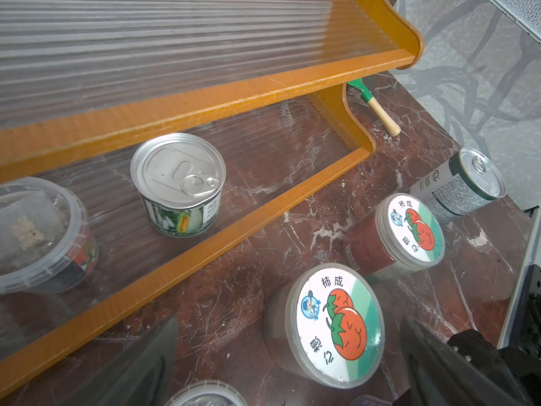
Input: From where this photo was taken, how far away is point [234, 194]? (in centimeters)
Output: The depth is 29.8 cm.
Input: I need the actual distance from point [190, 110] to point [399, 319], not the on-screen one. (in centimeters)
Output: Estimated: 32.5 cm.
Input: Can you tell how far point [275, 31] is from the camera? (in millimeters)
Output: It's roughly 211 mm from the lens.
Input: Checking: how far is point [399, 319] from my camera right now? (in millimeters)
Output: I'd say 286 mm.
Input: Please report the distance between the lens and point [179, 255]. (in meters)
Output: It's about 0.236 m away.
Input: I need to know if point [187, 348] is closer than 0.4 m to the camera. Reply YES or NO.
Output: YES
